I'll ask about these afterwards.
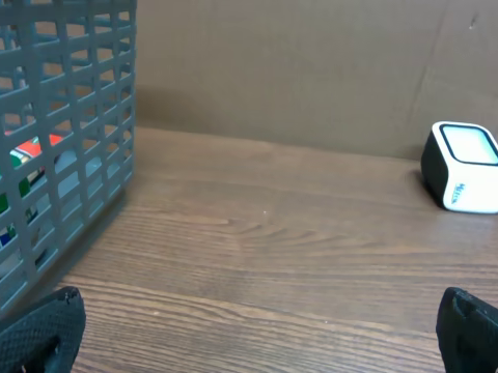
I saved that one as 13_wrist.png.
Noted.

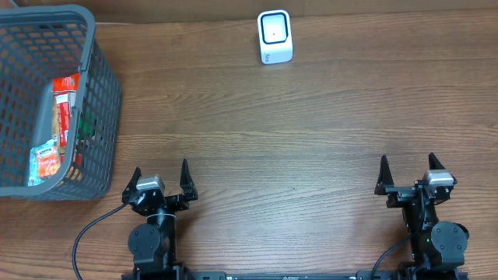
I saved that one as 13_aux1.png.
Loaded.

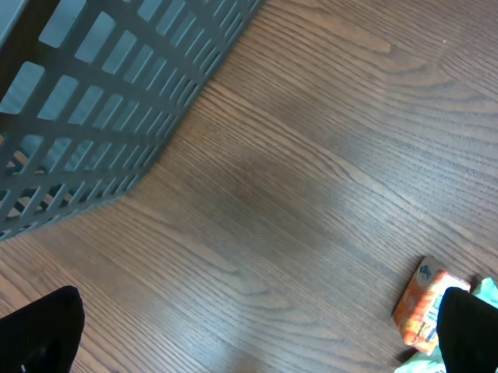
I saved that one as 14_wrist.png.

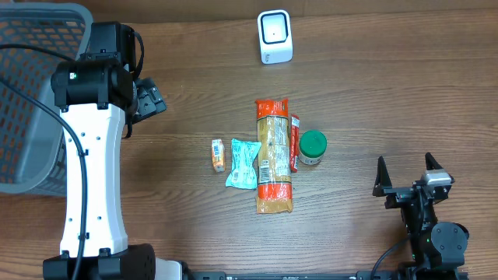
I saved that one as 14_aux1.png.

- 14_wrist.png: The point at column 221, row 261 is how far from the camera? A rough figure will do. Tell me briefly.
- About 38 cm.
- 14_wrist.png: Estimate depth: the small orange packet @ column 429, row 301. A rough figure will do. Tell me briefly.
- Estimated at 29 cm.
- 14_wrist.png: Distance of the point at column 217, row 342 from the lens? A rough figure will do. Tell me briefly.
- That's 39 cm.
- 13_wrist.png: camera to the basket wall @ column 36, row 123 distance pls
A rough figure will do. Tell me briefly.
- It's about 22 cm away.
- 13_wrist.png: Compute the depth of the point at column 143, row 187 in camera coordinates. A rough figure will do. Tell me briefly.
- Somewhere near 46 cm.
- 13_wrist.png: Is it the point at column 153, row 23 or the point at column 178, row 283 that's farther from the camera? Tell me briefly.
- The farther one is the point at column 153, row 23.
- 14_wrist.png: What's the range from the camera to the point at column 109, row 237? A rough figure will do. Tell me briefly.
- 41 cm, roughly.
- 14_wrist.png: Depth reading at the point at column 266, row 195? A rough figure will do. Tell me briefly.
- 37 cm from the camera.
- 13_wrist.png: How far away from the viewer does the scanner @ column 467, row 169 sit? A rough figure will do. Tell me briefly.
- 43 cm, roughly.
